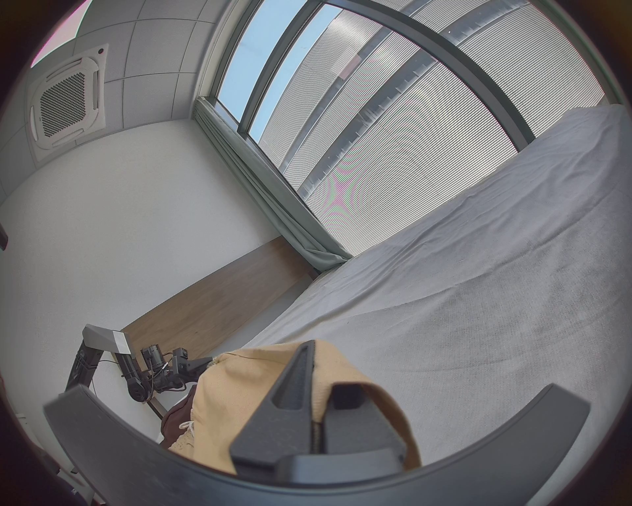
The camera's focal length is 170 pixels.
Distance of the surface at x=426, y=206 from the lens?
a. 274.4 cm b. 84.3 cm c. 46.7 cm d. 152.1 cm
=> b
What is the distance between the camera and the surface at x=450, y=311?
a. 29.1 cm b. 19.5 cm
=> b
Determine whether the surface at x=421, y=180 is positioned at a distance of less than 140 cm from the camera.
a. No b. Yes
=> b
